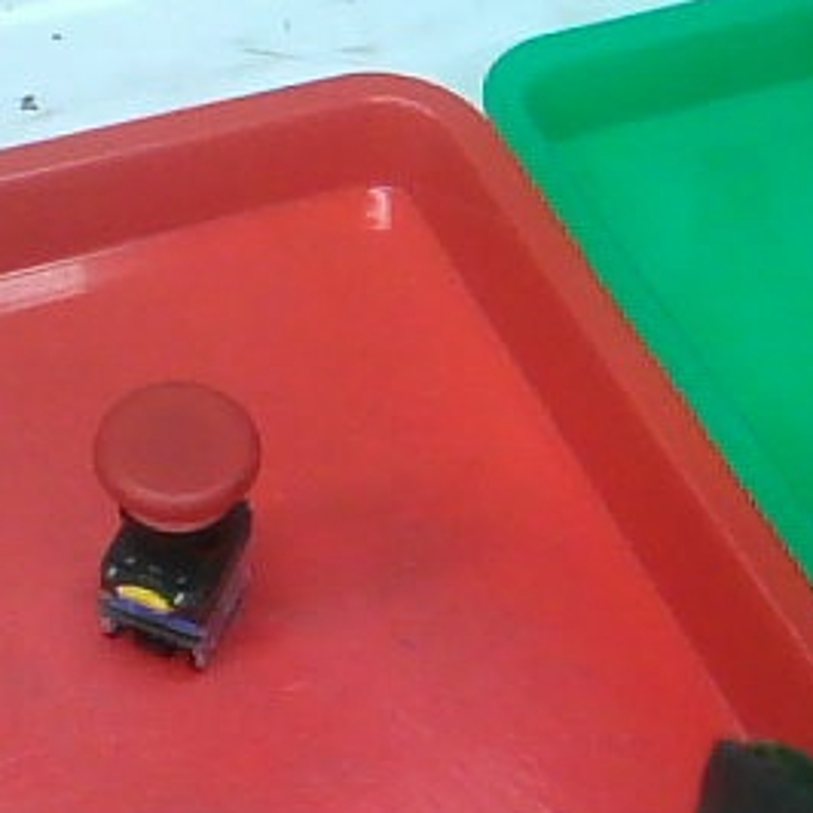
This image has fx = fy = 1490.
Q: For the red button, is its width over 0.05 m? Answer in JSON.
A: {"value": false}
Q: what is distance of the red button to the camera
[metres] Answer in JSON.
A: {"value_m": 0.339}
